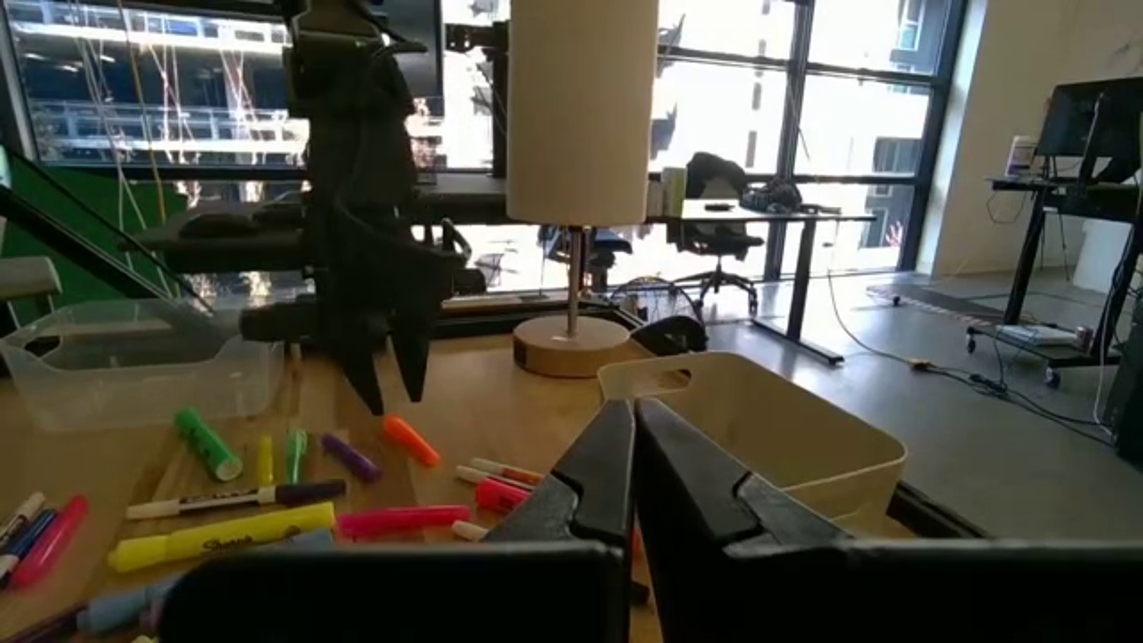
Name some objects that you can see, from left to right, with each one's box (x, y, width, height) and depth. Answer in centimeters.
1. clear plastic container: [0, 300, 284, 132], 59.5 cm
2. pink marker: [13, 495, 75, 93], 35.0 cm
3. blue marker: [77, 529, 257, 107], 29.3 cm
4. yellow highlighter: [107, 502, 229, 71], 33.7 cm
5. green marker: [175, 407, 68, 75], 43.4 cm
6. yellow highlighter: [257, 434, 16, 52], 44.4 cm
7. green marker: [288, 429, 19, 55], 47.3 cm
8. purple marker: [321, 432, 59, 50], 44.8 cm
9. pink marker: [338, 505, 132, 34], 38.2 cm
10. table lamp: [507, 0, 150, 377], 55.7 cm
11. beige plastic bin: [598, 352, 309, 173], 40.0 cm
12. black office chair: [666, 152, 98, 164], 275.0 cm

